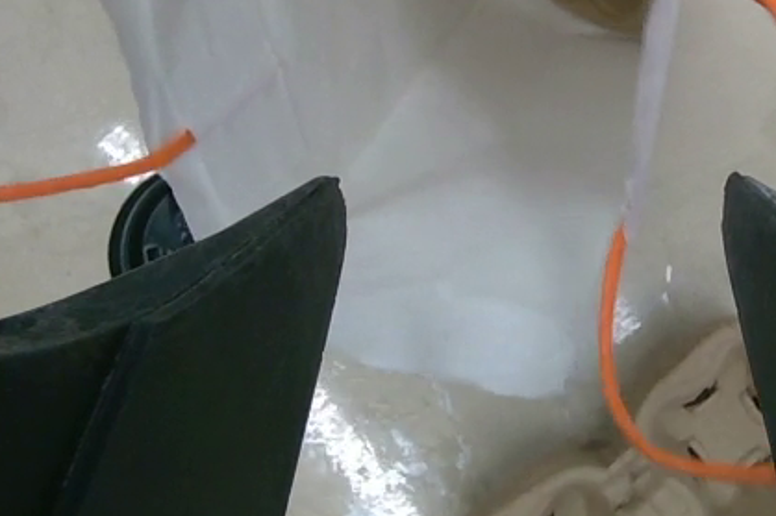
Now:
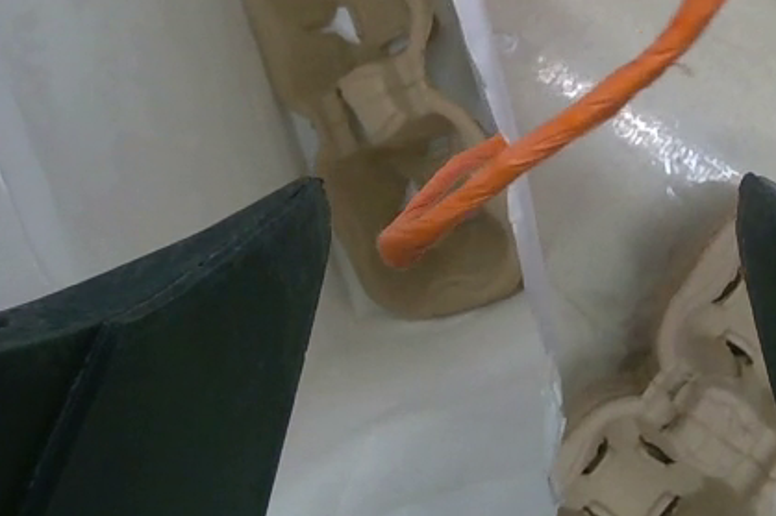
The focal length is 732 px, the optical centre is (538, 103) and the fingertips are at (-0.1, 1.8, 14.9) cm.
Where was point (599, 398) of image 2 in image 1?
[563, 463]
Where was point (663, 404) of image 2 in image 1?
[624, 483]
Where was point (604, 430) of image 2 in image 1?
[558, 499]
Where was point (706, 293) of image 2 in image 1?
[686, 387]
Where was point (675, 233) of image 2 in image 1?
[658, 337]
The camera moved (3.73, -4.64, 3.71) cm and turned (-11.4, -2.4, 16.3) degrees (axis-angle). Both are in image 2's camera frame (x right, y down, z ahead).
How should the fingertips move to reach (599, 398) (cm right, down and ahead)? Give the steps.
Same point in image 1: (563, 463)
Lens distortion: small
With the camera's turn undone = (563, 463) rotated by (11.4, 2.4, -16.3) degrees = (664, 276)
Disparity in y = 276 - 398 = -122 px
Pixels from centre = 276 - 103 = 173 px
Depth = (focal length * move down - pixels from centre * move ahead) / disparity = (732 * (-4.64) - 173 * 3.71) / (-122) = (-3396.48 - 641.83) / (-122) = -4038.31 / (-122) = 33.1 cm
Right of the camera = (x - centre x) * depth / focal length = (599 - 538) * 33.1 / 732 = 2.8 cm
Down from the camera = (y - centre y) * depth / focal length = (398 - 103) * 33.1 / 732 = 13.3 cm
From the fingertips = (right, down, depth) - fingertips = (2.8, 13.3, 33.1) - (-0.1, 1.8, 14.9) = (2.9, 11.5, 18.2) cm
Between the fingers? no
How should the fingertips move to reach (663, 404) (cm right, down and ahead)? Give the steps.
Same point in image 1: (624, 483)
Lens distortion: small
With the camera's turn undone = (624, 483) rotated by (11.4, 2.4, -16.3) degrees = (725, 278)
Disparity in y = 278 - 404 = -126 px
Pixels from centre = 278 - 103 = 175 px
Depth = (focal length * move down - pixels from centre * move ahead) / disparity = (732 * (-4.64) - 175 * 3.71) / (-126) = (-3396.48 - 649.25) / (-126) = -4045.73 / (-126) = 32.1 cm
Right of the camera = (x - centre x) * depth / focal length = (663 - 538) * 32.1 / 732 = 5.5 cm
Down from the camera = (y - centre y) * depth / focal length = (404 - 103) * 32.1 / 732 = 13.2 cm
From the fingertips = (right, down, depth) - fingertips = (5.5, 13.2, 32.1) - (-0.1, 1.8, 14.9) = (5.6, 11.4, 17.2) cm
Between the fingers? no
